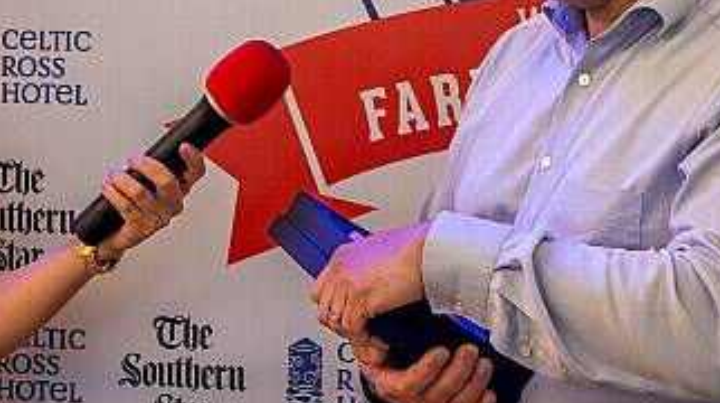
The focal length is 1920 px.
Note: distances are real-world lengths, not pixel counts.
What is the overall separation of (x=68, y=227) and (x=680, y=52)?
996 millimetres

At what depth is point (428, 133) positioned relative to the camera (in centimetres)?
259

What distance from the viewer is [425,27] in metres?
2.57

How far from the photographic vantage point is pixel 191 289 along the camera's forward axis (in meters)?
2.66

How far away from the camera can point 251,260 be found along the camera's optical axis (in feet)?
8.69

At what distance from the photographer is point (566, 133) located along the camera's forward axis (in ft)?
6.97

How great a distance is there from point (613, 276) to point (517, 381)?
0.24 m

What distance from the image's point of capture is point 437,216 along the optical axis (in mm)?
2155

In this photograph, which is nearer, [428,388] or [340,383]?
[428,388]

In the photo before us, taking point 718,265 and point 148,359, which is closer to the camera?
point 718,265

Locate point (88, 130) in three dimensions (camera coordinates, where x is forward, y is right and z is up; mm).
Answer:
(2671, -380, 99)

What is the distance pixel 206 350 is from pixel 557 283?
862 millimetres

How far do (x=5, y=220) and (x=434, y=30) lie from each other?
0.67 meters

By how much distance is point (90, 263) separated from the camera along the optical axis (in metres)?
2.44

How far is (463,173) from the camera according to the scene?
2.28 meters

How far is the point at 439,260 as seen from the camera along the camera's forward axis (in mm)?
1955

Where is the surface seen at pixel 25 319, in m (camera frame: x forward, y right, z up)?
(2.46, -0.43, -0.15)

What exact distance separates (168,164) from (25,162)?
444mm

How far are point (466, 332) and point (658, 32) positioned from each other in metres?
0.38

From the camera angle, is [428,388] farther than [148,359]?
No

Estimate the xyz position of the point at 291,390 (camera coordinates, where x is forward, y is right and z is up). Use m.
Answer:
(2.65, -0.09, -0.26)
